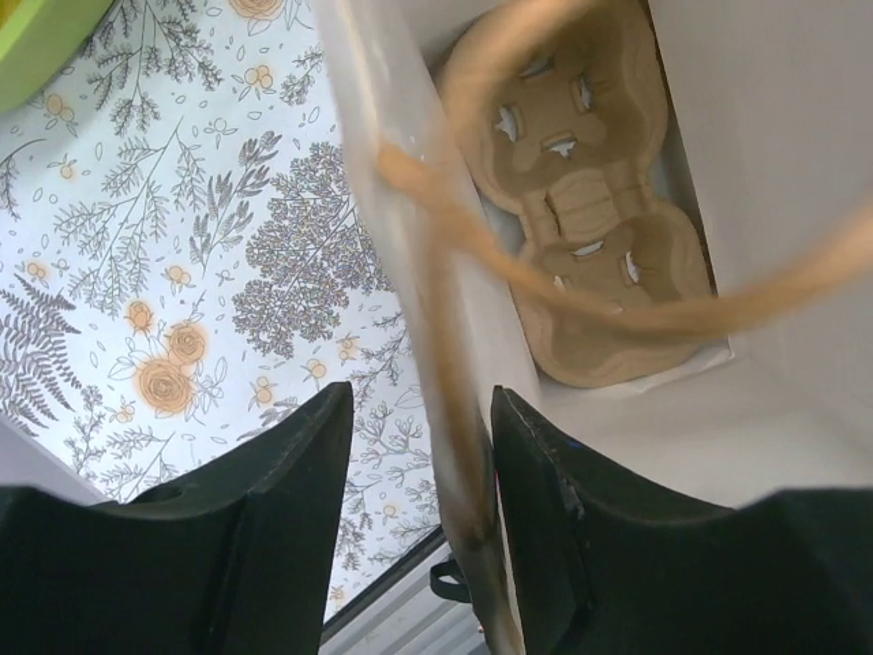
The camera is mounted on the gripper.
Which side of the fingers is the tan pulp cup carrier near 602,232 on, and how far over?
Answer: right 10.4 centimeters
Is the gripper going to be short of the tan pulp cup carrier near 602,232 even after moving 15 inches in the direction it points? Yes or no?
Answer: no
